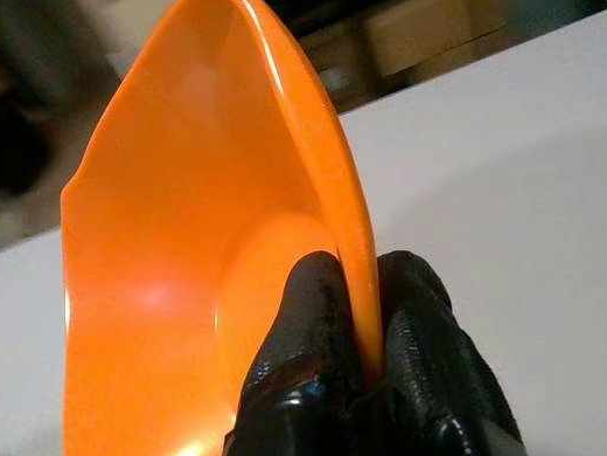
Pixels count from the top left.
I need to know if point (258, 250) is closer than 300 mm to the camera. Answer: yes
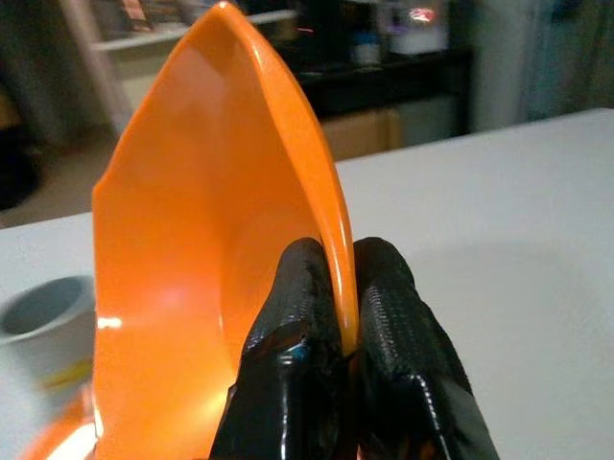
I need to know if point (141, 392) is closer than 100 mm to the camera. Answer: no
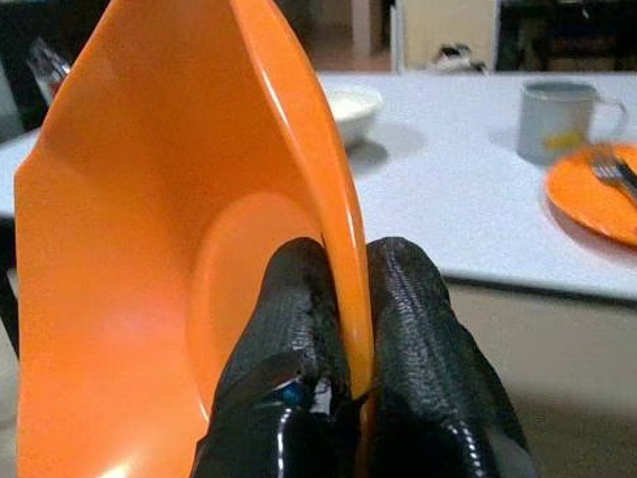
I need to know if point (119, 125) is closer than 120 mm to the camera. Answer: no
